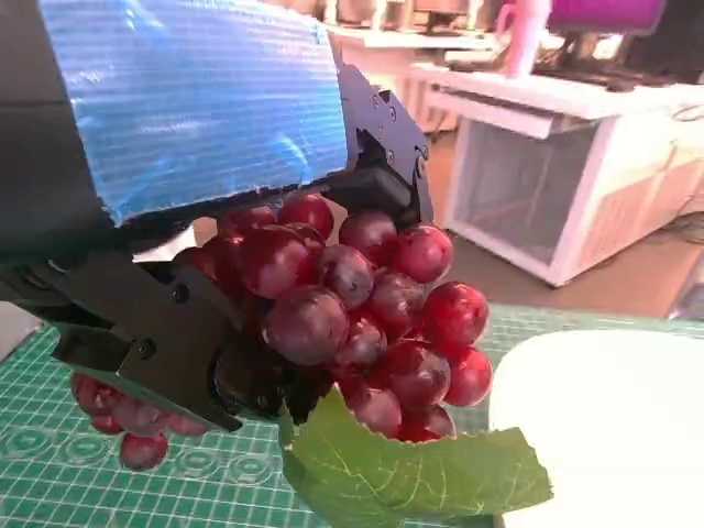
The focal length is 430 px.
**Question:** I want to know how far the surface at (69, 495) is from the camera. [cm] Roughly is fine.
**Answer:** 22 cm from the camera.

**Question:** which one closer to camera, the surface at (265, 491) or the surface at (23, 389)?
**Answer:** Looks like the surface at (265, 491).

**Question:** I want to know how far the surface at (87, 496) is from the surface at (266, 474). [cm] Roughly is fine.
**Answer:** Straight line: 9 cm.

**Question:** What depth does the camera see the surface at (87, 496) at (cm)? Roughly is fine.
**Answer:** 22 cm or so.

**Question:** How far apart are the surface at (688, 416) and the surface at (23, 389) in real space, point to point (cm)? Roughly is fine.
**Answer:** 43 cm or so.

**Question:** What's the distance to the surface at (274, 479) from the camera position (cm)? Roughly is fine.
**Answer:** About 24 cm from the camera.

